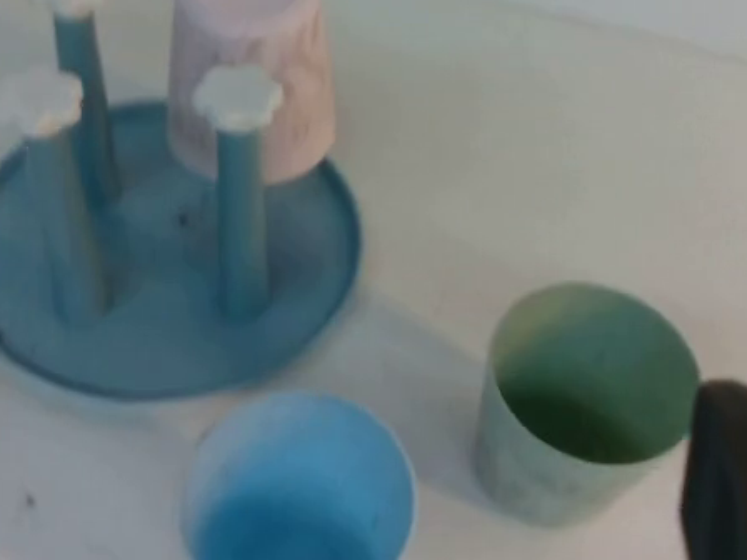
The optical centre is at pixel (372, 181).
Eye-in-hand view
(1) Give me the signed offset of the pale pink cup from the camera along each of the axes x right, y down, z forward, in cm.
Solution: (-4.8, -6.8, 38.9)
